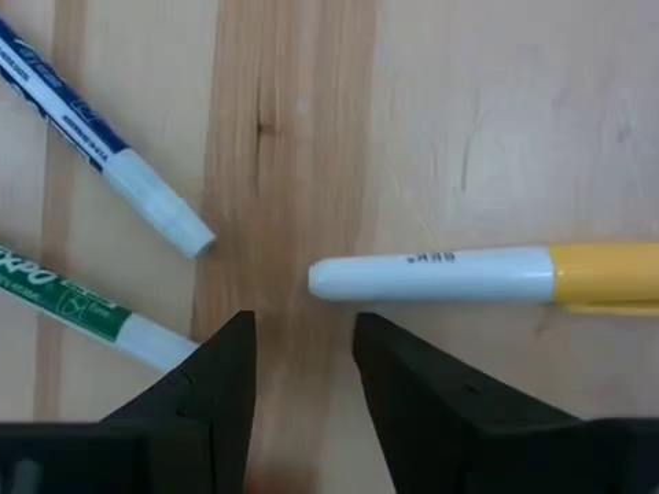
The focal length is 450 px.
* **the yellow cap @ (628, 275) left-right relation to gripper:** Right.
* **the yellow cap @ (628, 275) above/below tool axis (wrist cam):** Up 21 millimetres.
